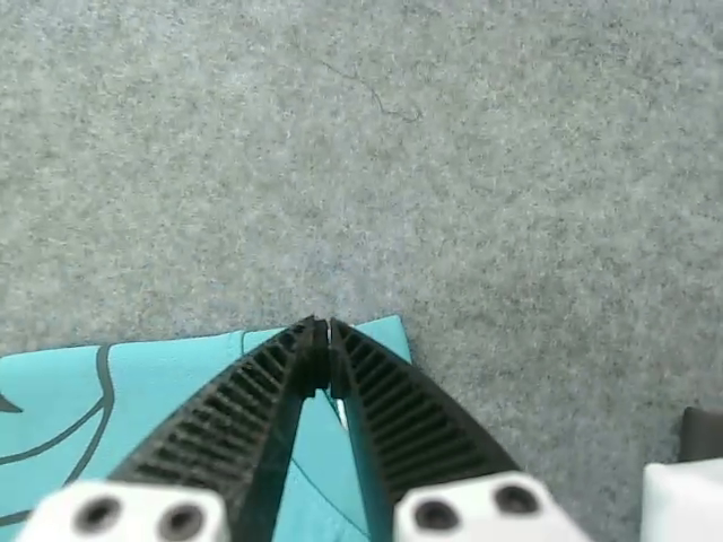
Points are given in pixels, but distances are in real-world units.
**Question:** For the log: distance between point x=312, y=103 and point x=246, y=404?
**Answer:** 0.132 metres.

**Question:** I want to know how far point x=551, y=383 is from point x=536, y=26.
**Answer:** 0.133 metres.

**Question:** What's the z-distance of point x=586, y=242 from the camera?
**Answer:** 0.181 metres.

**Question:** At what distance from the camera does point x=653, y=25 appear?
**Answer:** 0.193 metres.

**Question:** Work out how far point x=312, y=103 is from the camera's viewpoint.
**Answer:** 0.197 metres.

